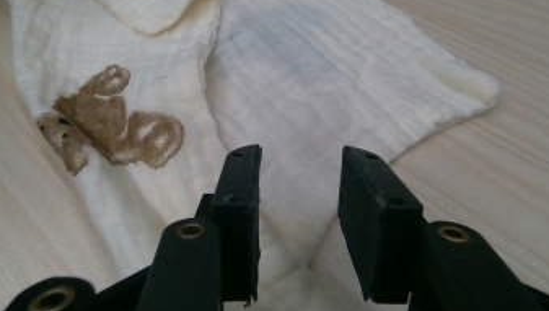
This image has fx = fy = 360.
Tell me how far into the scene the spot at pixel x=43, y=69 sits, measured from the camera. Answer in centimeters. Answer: 18.3 cm
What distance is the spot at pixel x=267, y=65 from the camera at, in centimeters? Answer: 18.3 cm
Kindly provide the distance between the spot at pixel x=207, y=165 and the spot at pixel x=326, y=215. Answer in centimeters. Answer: 5.5 cm
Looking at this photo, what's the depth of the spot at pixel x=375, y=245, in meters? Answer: 0.073 m
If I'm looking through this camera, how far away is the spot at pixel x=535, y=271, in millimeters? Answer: 135 mm
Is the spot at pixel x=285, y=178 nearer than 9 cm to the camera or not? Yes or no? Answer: No
